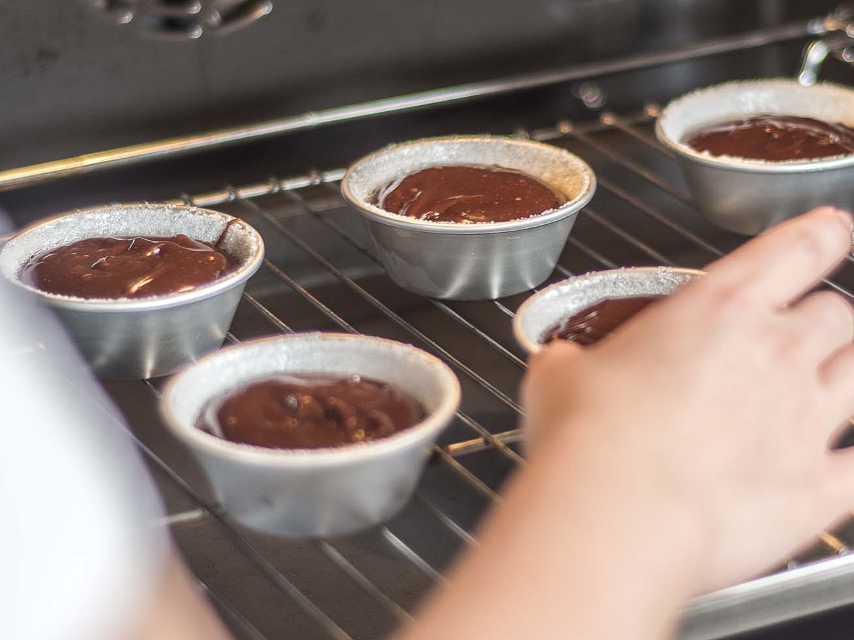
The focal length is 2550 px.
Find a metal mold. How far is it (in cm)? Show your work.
Position in the image: (312, 472)
Opposite edges: (184, 442), (449, 421)
Size in the image = sqrt((449 - 184)**2 + (442 - 421)**2) = 266 px
Physical size ~ 7.2 cm
Depth = focal length * physical size / size in the image = 2550 * 7.2 / 266 = 69.0 cm
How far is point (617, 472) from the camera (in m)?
0.576
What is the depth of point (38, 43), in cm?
83.4
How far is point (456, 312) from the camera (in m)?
0.816
